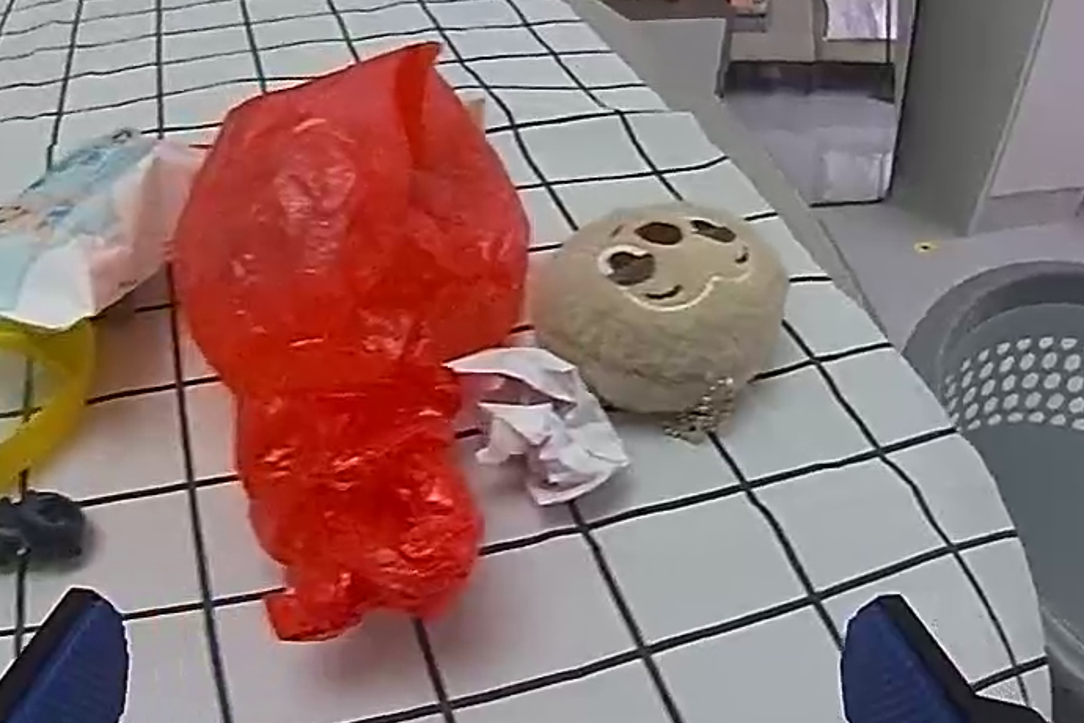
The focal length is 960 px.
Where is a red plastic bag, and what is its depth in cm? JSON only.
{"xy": [349, 247], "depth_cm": 22.3}
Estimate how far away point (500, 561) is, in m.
0.23
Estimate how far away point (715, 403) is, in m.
0.26
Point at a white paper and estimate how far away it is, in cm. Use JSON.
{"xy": [550, 425], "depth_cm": 22.9}
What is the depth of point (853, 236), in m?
1.71
